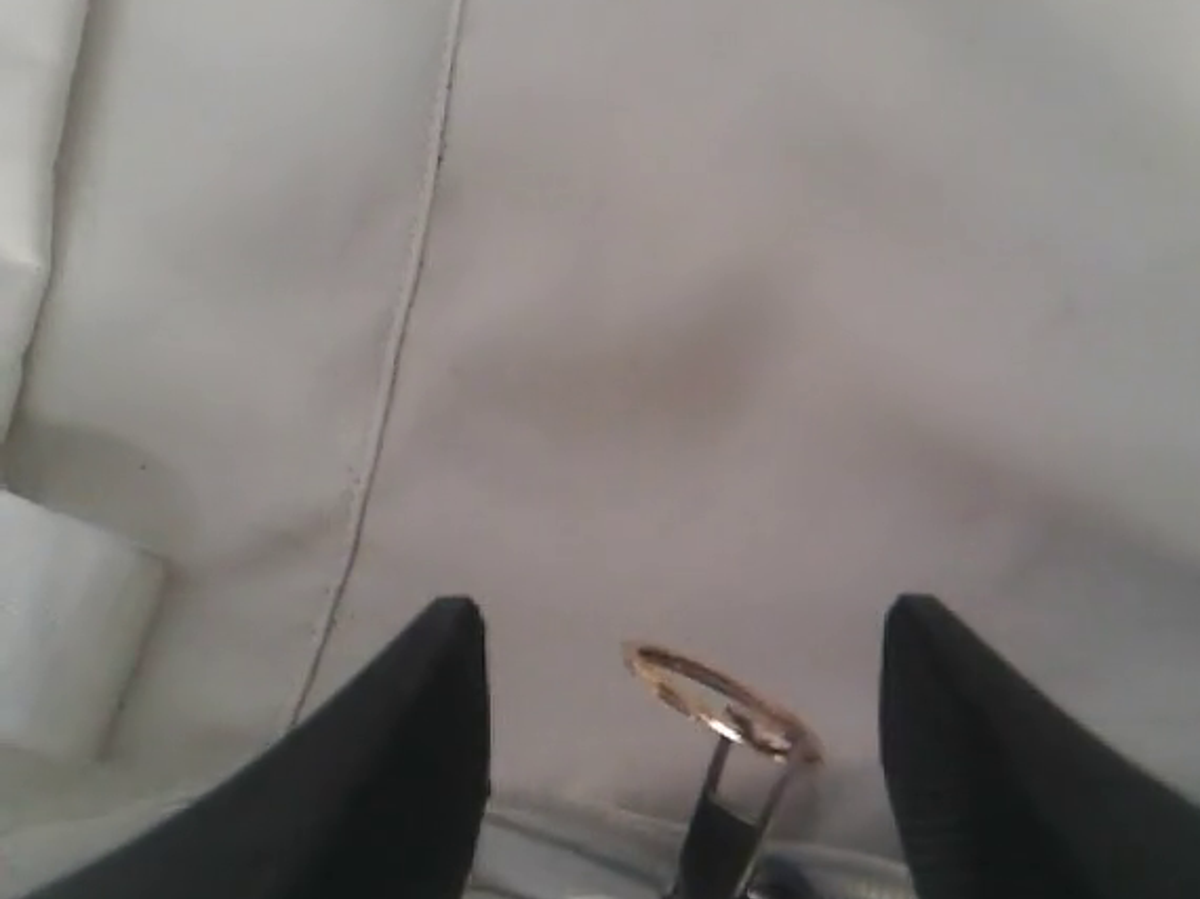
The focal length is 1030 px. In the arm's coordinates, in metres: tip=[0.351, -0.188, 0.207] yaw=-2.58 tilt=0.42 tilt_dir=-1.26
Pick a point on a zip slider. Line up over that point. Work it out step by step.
Zip slider: at (723, 895)
Where the gripper would land: (630, 580)
Gap right in the picture ≈ 0.016 m
Gap up in the picture ≈ -0.056 m
Picture right, in the arm's axes = (cos(yaw), sin(yaw)) = (cos(-2.58), sin(-2.58)) = (-0.846, -0.533)
Picture up, in the arm's axes = (-sin(yaw), cos(yaw)) = (0.533, -0.846)
Move = gap right × picture right + gap up × picture up = 0.016 × (-0.846, -0.533) + (-0.056) × (0.533, -0.846) = (-0.043, 0.039) m
New position = tip + move = (0.351, -0.188) + (-0.043, 0.039) = (0.308, -0.149) m
Length of the move = √((-0.043)² + 0.039²) = 0.058 m
Lined up to begin with (within 0.02 m)? 0.058 ≥ 0.02, so no
